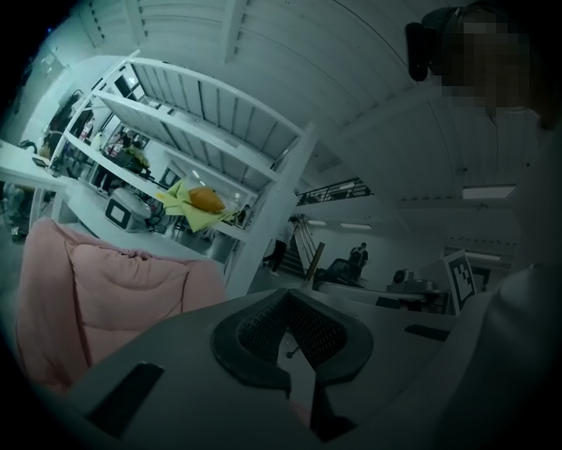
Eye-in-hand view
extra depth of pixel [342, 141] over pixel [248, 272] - 1.5 ft
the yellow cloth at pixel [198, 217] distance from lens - 2.0 ft
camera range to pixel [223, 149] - 2.1 ft
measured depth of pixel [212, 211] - 2.2 ft
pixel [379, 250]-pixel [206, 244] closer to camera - pixel [206, 244]
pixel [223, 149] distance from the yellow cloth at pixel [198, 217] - 1.3 ft
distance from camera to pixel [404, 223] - 8.0 ft
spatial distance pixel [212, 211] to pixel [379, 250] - 13.2 ft
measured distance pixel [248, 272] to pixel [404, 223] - 11.2 ft
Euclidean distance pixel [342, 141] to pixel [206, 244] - 10.7 ft
